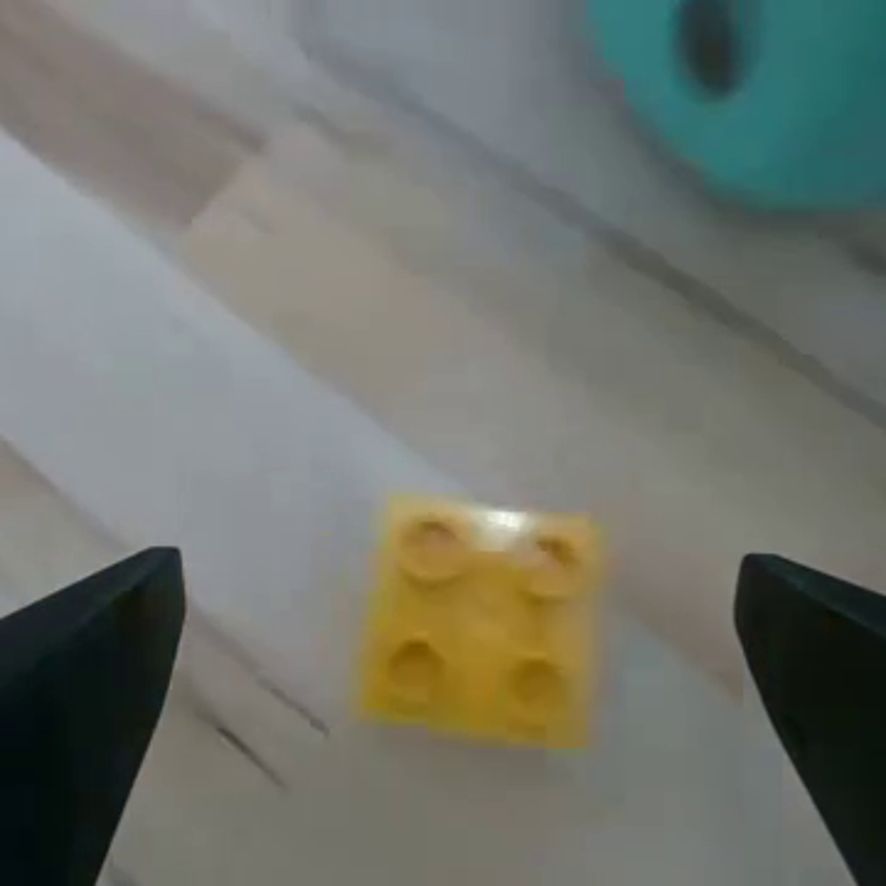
The small yellow brick at (478, 650) measures 3.1 centimetres across.
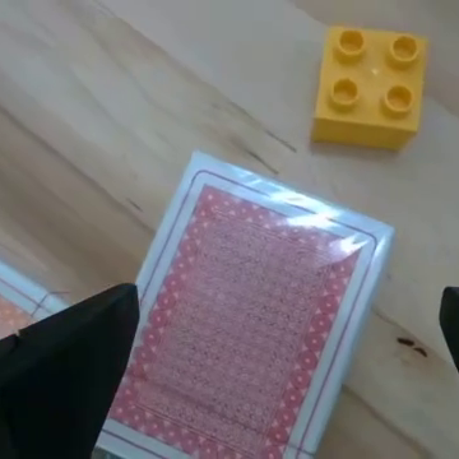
The yellow brick at (372, 68) measures 3.1 centimetres across.
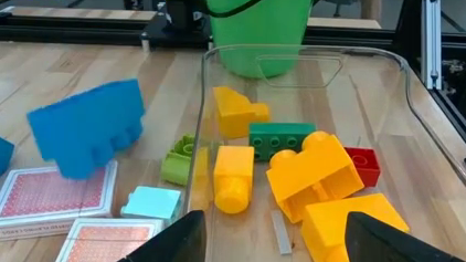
The blue brick at (86, 127) measures 6.2 centimetres across.
